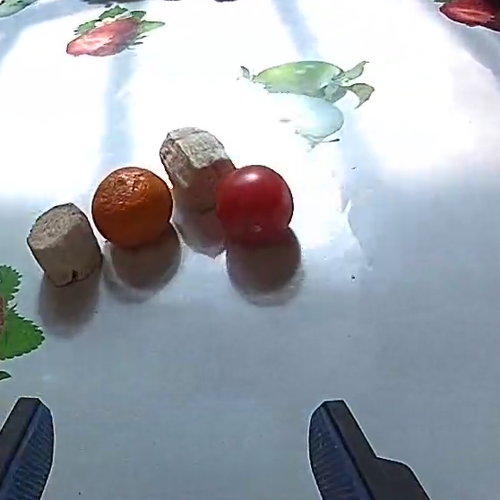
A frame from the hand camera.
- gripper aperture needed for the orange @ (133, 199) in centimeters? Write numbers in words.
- Three centimetres
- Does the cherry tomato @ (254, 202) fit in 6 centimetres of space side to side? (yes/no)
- Yes
